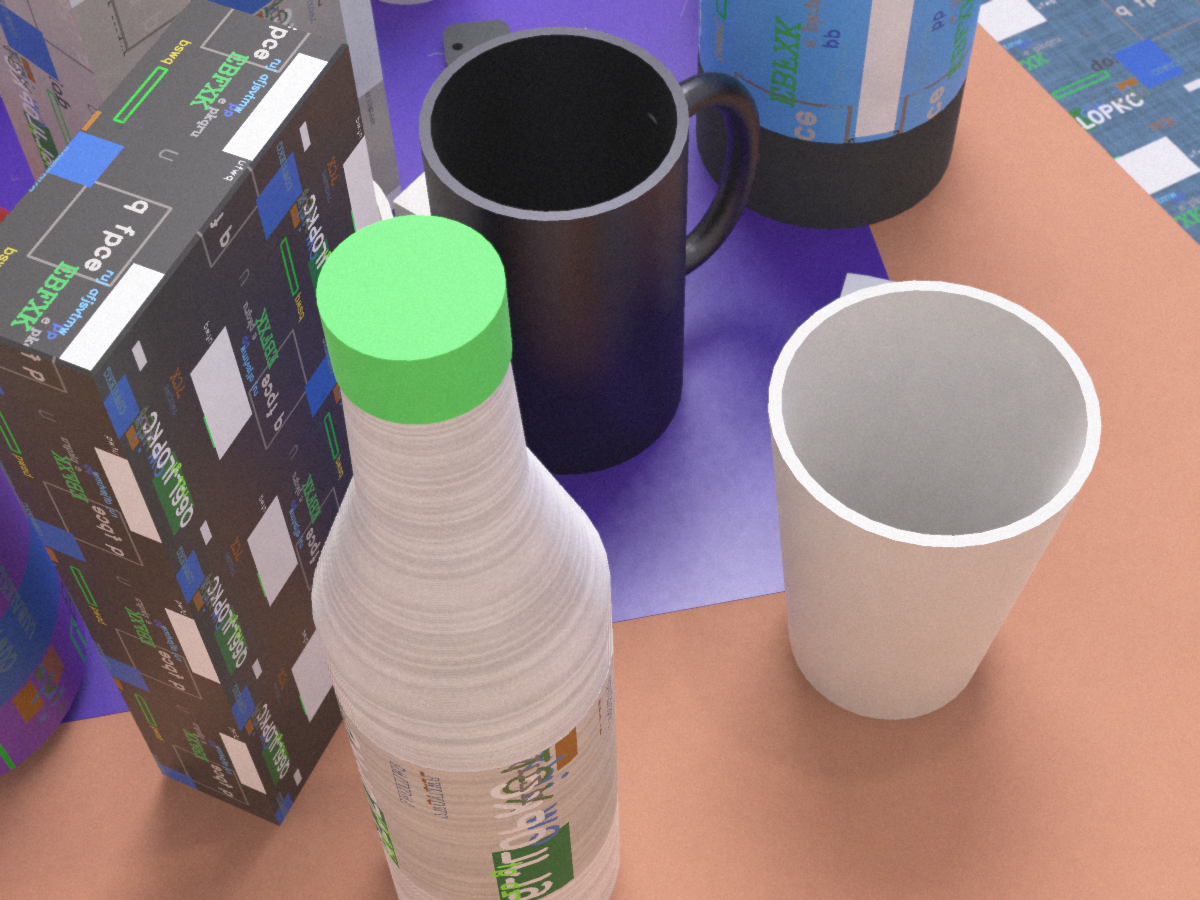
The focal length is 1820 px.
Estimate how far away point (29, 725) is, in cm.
48.2
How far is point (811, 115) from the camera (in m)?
0.558
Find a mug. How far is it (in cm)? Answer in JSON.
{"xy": [599, 260], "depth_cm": 46.8}
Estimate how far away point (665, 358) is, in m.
0.524
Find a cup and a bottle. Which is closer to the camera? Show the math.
Cup: at (922, 457), depth ≈ 48.9 cm
Bottle: at (461, 587), depth ≈ 32.8 cm
Depths: 32.8 < 48.9
Closer to the camera: bottle
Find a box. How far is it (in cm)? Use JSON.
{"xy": [193, 388], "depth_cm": 35.6}
